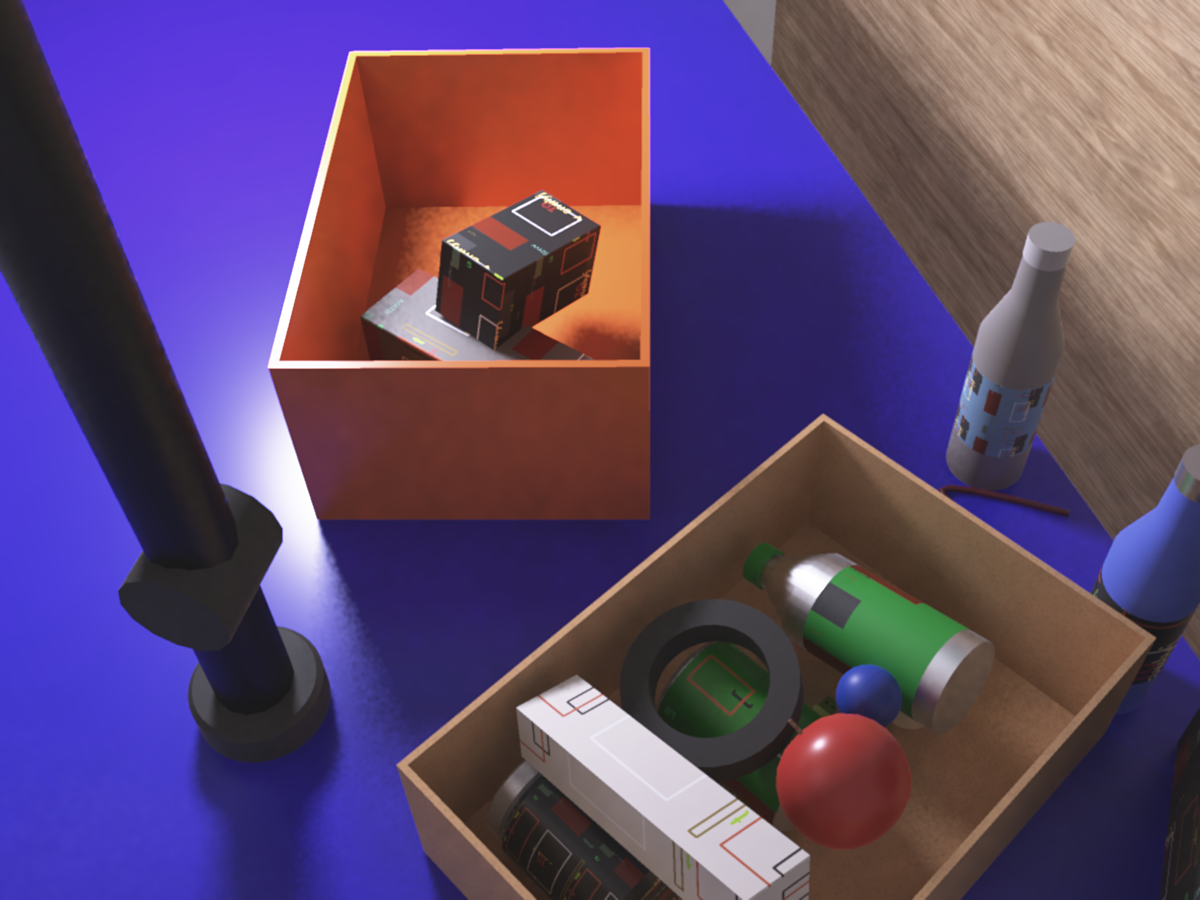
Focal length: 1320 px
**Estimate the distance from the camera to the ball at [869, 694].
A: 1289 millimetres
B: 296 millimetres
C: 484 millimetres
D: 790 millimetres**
D

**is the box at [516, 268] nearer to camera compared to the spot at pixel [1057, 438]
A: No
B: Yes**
B

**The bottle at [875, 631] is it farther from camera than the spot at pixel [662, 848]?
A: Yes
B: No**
A

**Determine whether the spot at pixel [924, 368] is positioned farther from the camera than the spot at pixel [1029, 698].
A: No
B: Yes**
B

